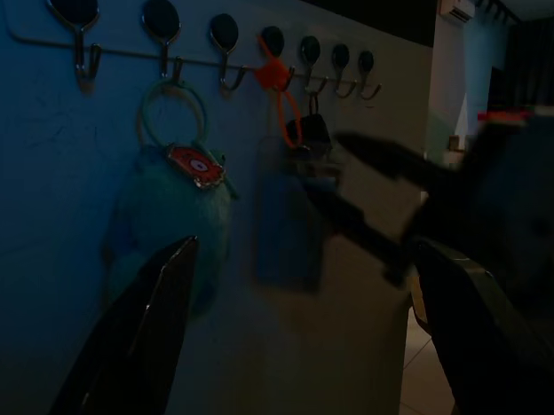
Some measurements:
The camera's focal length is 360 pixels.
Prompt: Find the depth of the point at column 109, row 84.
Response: 172 mm.

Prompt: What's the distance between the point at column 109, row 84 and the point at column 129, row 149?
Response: Somewhere around 32 mm.

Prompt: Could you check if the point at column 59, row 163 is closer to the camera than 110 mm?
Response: No.

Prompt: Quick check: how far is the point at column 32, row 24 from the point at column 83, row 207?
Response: Approximately 81 mm.

